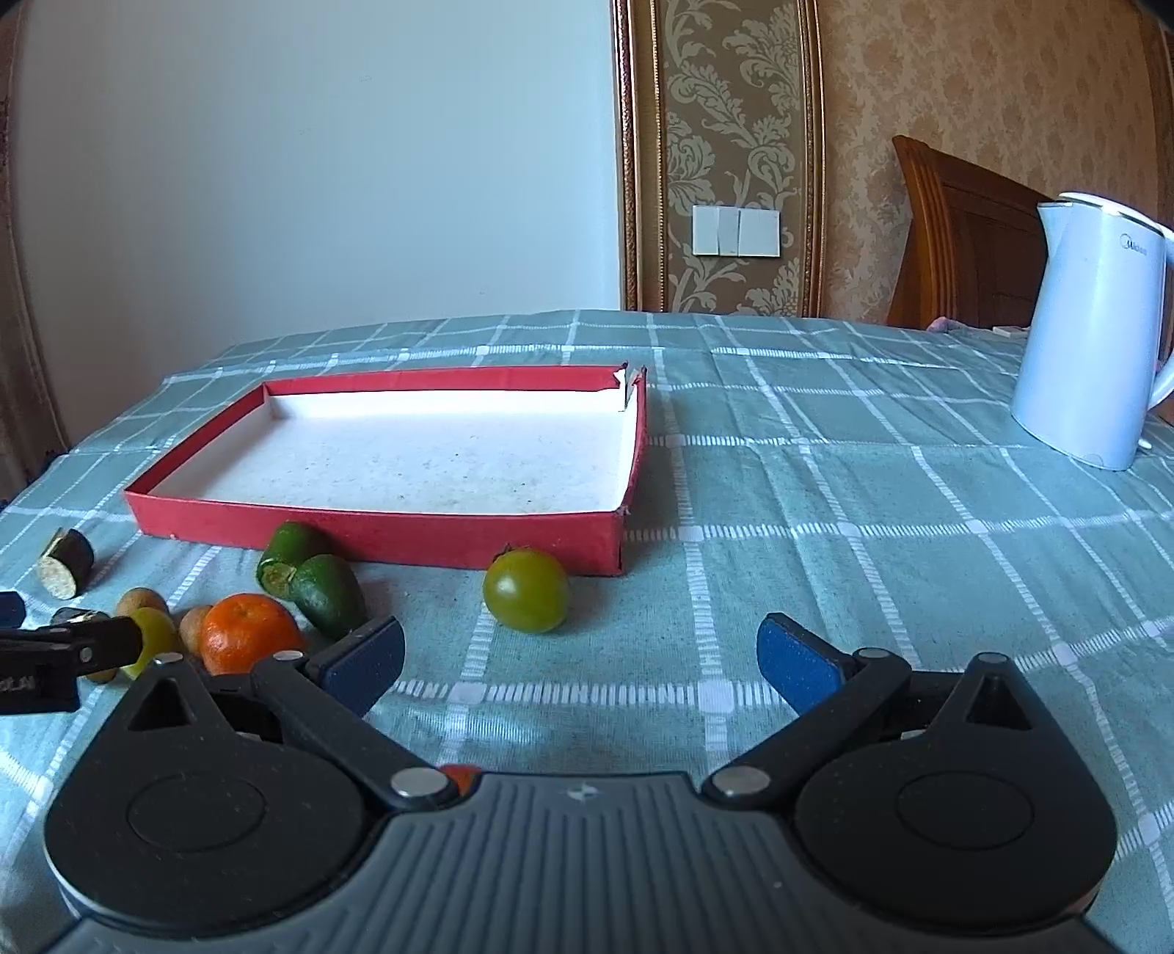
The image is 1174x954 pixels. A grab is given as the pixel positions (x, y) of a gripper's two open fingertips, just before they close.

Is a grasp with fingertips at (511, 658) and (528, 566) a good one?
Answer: No

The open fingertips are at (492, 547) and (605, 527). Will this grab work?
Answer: No

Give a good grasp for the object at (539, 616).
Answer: [[461, 619], [594, 594]]

